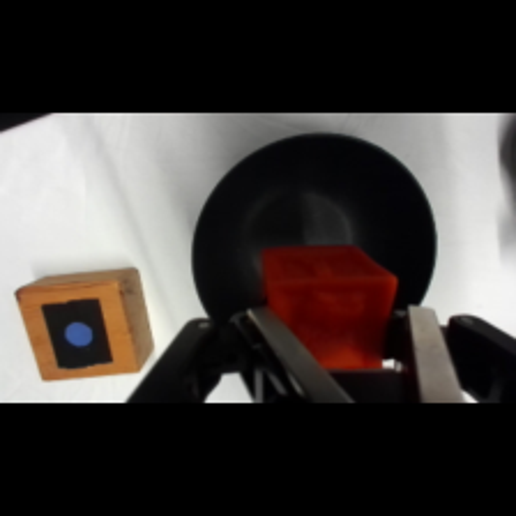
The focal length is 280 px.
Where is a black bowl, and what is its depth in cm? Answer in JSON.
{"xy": [312, 190], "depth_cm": 24.9}
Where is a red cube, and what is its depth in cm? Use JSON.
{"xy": [337, 302], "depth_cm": 12.1}
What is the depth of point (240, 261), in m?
0.256
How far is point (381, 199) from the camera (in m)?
0.221
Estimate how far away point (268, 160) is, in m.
0.205
